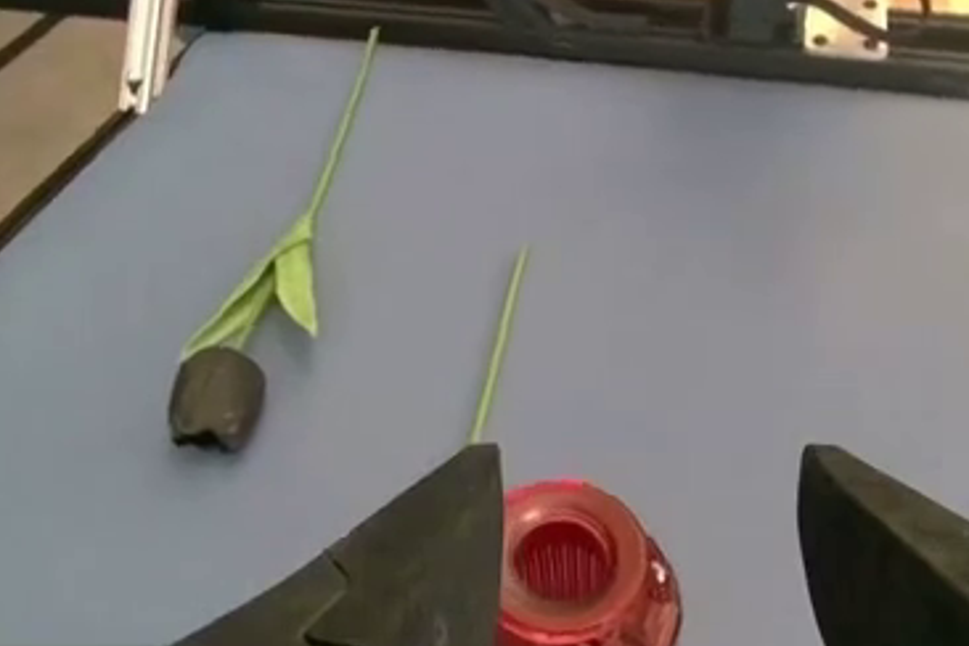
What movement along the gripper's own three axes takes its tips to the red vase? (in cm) Left: 0.8 cm, then down: 5.1 cm, then forward: 3.5 cm.
